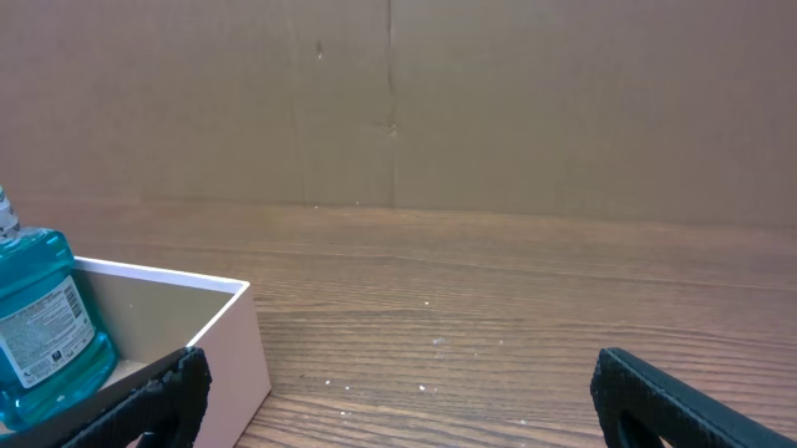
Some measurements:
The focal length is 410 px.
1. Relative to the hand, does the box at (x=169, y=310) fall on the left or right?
left
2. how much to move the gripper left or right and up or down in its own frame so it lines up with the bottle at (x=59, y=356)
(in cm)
left by 24.1 and down by 13.5
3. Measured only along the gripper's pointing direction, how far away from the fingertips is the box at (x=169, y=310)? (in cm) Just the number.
18.1
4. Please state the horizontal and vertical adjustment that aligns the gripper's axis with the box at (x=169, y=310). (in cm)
left by 17.5 and down by 12.0
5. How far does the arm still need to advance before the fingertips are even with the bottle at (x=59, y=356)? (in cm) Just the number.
14.7
